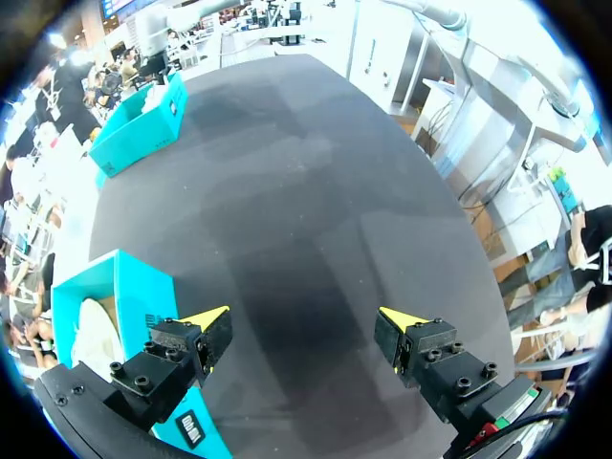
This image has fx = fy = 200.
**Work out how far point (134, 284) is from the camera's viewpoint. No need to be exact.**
The depth is 8 inches.

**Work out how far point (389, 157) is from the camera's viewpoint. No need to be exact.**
The depth is 17 inches.

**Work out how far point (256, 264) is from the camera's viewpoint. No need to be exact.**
The depth is 13 inches.

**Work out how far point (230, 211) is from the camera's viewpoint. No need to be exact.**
The depth is 14 inches.

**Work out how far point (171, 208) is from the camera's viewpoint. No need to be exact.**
The depth is 14 inches.

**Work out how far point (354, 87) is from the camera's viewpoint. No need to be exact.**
The depth is 24 inches.

